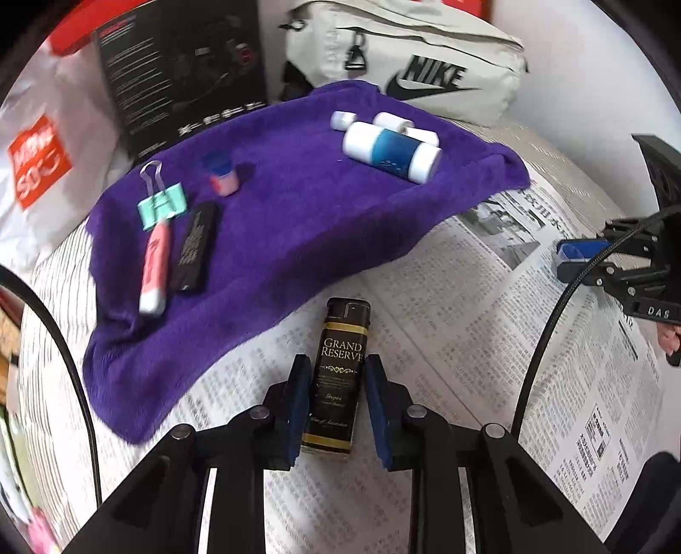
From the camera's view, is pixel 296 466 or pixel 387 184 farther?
pixel 387 184

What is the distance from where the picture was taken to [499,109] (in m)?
0.273

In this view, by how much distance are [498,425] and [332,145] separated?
25.6 centimetres

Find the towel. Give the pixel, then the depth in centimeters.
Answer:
[298,205], 18.0 centimeters

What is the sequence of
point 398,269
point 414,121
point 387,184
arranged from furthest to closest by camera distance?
1. point 414,121
2. point 387,184
3. point 398,269

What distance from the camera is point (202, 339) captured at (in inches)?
4.20

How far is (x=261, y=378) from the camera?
0.408ft

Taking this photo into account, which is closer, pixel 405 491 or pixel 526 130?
pixel 405 491

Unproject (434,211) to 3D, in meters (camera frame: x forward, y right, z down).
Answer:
(0.155, 0.064, -0.055)

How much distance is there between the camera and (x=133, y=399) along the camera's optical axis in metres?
0.090

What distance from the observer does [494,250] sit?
167 millimetres

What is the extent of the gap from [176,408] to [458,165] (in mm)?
297

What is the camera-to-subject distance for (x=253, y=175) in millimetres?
202

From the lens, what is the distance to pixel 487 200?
19.7cm

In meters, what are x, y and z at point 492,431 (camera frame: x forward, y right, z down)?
(0.063, 0.049, 0.042)

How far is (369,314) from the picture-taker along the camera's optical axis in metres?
0.135

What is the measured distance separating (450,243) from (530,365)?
0.099 meters

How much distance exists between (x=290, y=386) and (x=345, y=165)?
18.6 cm
